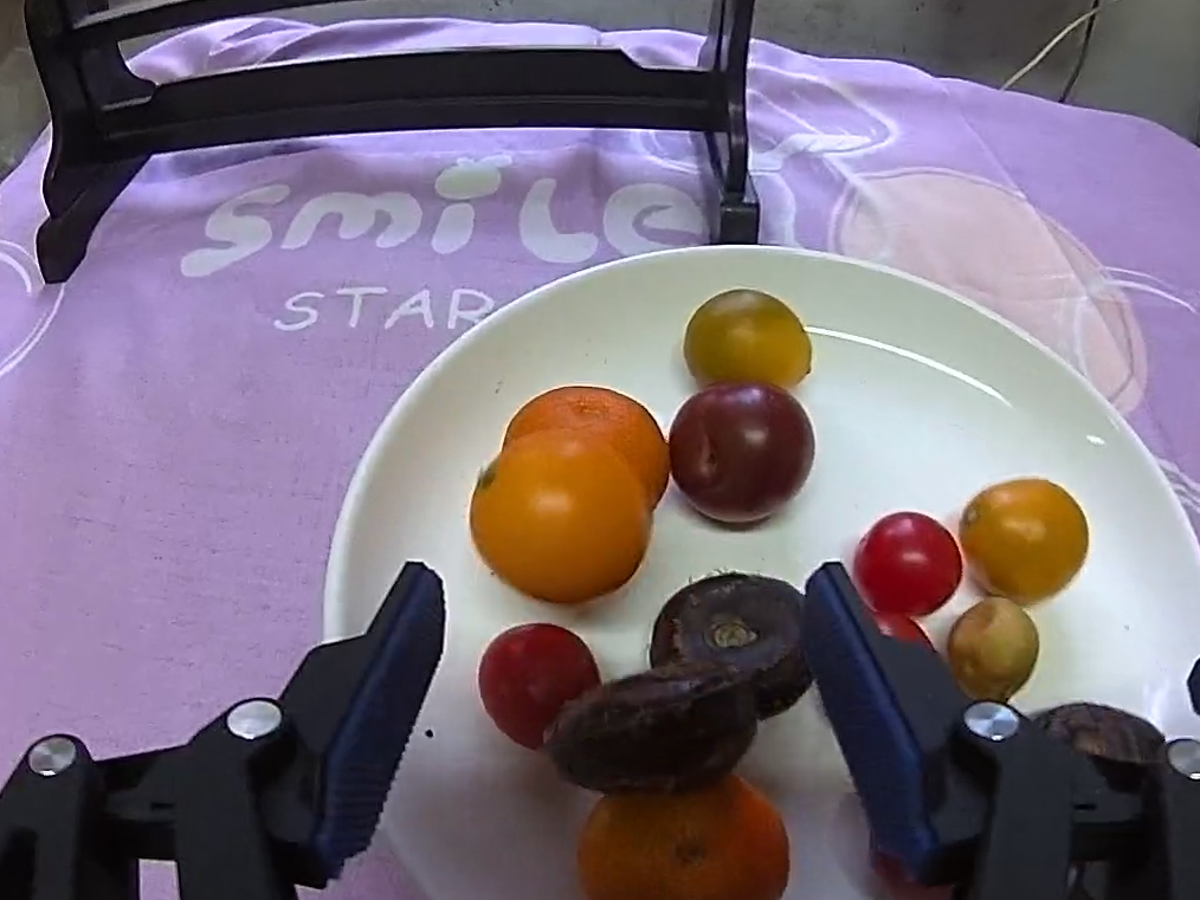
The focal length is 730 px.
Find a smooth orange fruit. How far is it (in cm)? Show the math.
Pixel: (556, 513)
Edge pixels: (509, 446), (612, 590)
Size in pixels = sqrt((612 - 509)^2 + (590 - 446)^2) = 177 px
Actual size ≈ 4.4 cm
Distance from the camera = focal length * actual size / size in pixels = 730 * 4.4 / 177 = 18.1 cm
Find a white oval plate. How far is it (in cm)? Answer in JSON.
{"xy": [930, 401], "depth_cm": 24.3}
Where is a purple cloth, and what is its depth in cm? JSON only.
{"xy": [63, 507], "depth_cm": 19.7}
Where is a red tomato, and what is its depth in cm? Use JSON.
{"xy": [536, 667], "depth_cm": 15.6}
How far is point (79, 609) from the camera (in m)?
0.175
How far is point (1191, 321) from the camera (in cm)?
28.7
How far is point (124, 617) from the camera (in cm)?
17.6
